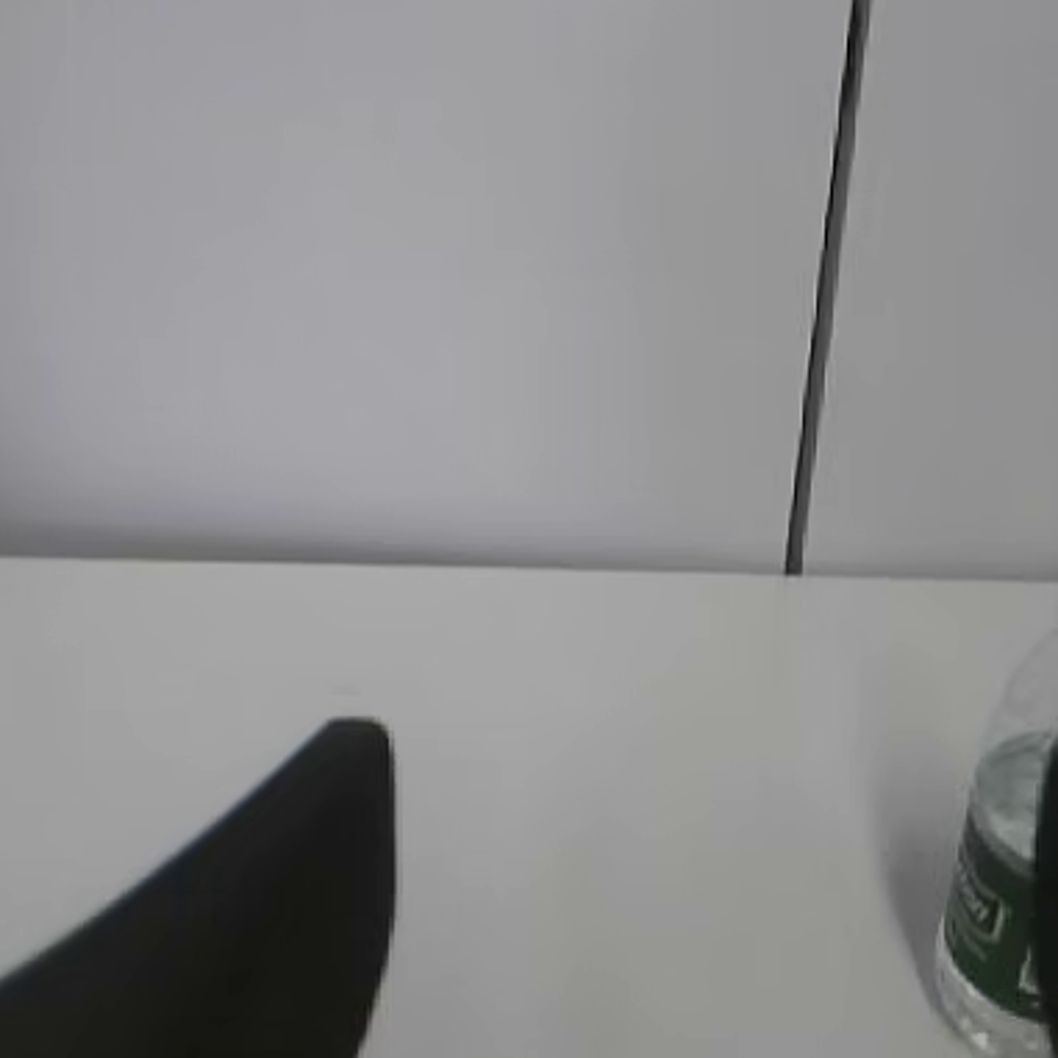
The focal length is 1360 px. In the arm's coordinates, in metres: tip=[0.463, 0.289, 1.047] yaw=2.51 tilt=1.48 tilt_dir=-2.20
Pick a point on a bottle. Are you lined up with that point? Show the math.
Bottle: at (995, 878)
Where the gripper would land if lowered vertically: below the image
Error right in the image ≈ 0.086 m
Error up in the image ≈ 0.204 m
Image right, in the arm's axes = (cos(yaw), sin(yaw)) = (cos(2.51), sin(2.51)) = (-0.807, 0.590)
Image up, in the arm's axes = (-sin(yaw), cos(yaw)) = (-0.590, -0.807)
Move = error right × image right + error up × image up = 0.086 × (-0.807, 0.590) + 0.204 × (-0.590, -0.807) = (-0.190, -0.114) m
Goal = tip + move = (0.463, 0.289) + (-0.190, -0.114) = (0.273, 0.175) m
Distance to move = √((-0.190)² + (-0.114)²) = 0.222 m
Lined up (within 0.02 m)? 0.222 ≥ 0.02, so no
